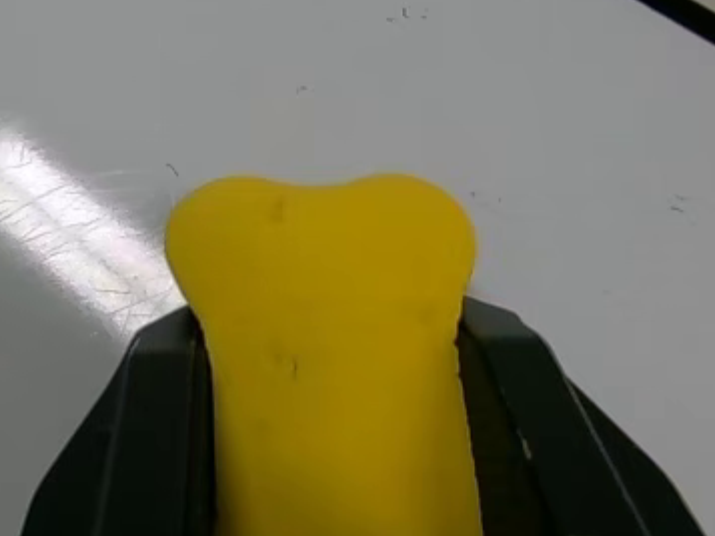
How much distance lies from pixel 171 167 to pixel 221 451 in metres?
0.050

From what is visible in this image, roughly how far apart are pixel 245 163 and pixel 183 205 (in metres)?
0.023

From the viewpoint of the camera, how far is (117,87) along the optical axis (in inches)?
4.53

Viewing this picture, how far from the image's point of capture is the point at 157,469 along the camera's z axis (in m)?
0.068

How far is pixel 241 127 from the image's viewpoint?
0.380 feet

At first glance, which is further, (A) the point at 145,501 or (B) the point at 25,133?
(B) the point at 25,133

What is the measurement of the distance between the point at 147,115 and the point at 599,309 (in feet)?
0.229

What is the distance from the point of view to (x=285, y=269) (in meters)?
0.086

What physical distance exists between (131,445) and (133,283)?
0.042m

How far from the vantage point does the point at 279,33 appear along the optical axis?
120mm

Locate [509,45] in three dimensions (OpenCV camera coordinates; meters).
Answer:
(0.023, -0.034, 0.123)

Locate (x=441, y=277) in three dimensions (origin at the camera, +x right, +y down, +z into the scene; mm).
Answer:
(9, 1, 91)

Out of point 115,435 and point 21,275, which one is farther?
point 21,275

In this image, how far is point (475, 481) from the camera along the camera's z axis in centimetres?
8.1

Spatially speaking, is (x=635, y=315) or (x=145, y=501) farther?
(x=635, y=315)

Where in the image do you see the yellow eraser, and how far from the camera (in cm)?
(321, 261), 8.7 cm

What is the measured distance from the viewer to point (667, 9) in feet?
0.430

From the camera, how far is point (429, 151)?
4.64 inches
